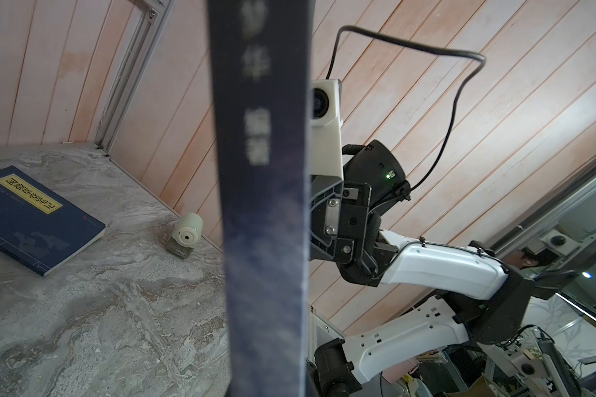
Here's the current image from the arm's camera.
the small cream sharpener how wide
Answer in centimeters.
Answer: 6.0 cm
How much does the small cream sharpener measure along its longest side? Answer in centimeters.
Answer: 9.7 cm
What's the 3D distance the navy book at (26,220) to the small cream sharpener at (184,240)? Answer in centimeters.
Answer: 25.3 cm
